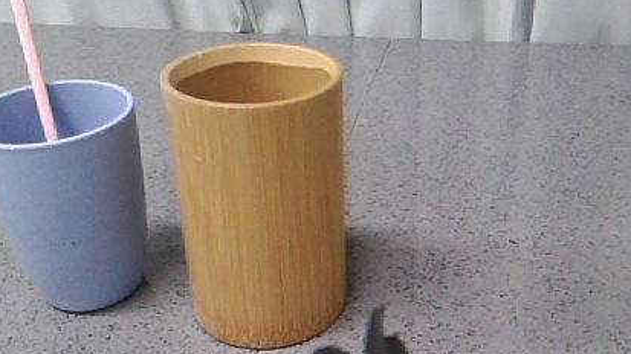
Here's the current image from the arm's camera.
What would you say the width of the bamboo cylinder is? 76 millimetres
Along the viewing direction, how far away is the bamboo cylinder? 308 millimetres
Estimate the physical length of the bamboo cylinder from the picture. 150 millimetres
